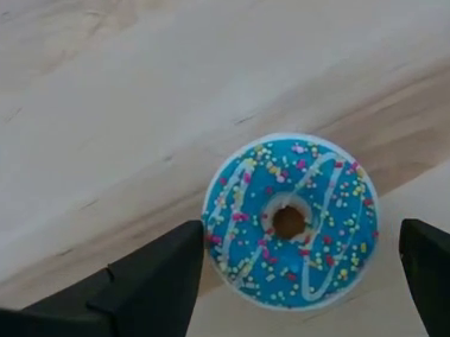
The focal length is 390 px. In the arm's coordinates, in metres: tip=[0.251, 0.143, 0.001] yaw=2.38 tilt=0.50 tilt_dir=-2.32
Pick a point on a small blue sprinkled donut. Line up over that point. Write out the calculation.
Small blue sprinkled donut: pixel (291, 222)
Where the gripper would land: (305, 239)
Gap right in the picture ≈ -0.004 m
Gap up in the picture ≈ 0.006 m
Picture right, in the arm's axes = (cos(yaw), sin(yaw)) = (cos(2.38), sin(2.38)) = (-0.724, 0.690)
Picture up, in the arm's axes = (-sin(yaw), cos(yaw)) = (-0.690, -0.724)
Move = gap right * picture right + gap up * picture up = -0.004 * (-0.724, 0.690) + 0.006 * (-0.690, -0.724) = (-0.001, -0.007) m
Target = tip + move = (0.251, 0.143) + (-0.001, -0.007) = (0.250, 0.136) m
Distance to move = sqrt((-0.001)^2 + (-0.007)^2) = 0.007 m
Already lined up (within 0.02 m)? 0.007 < 0.02, so yes
